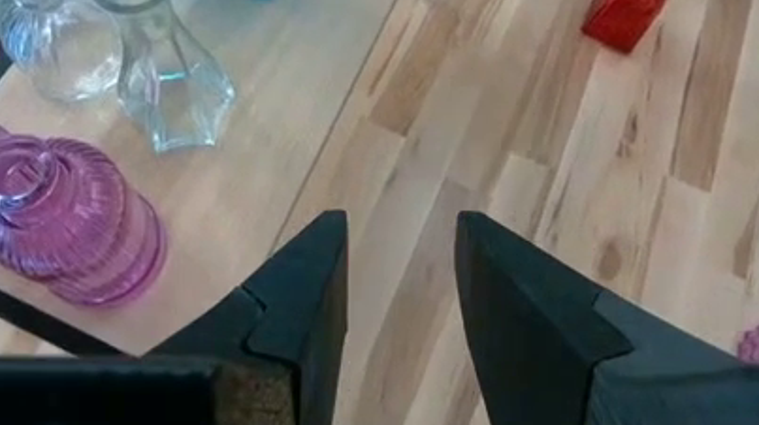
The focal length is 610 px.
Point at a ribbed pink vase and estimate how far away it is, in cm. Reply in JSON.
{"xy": [72, 232], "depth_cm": 24.4}
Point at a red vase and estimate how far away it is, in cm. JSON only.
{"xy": [628, 2], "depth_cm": 55.3}
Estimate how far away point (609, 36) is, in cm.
58.7
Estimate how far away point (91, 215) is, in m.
0.25
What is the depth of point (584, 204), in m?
0.53
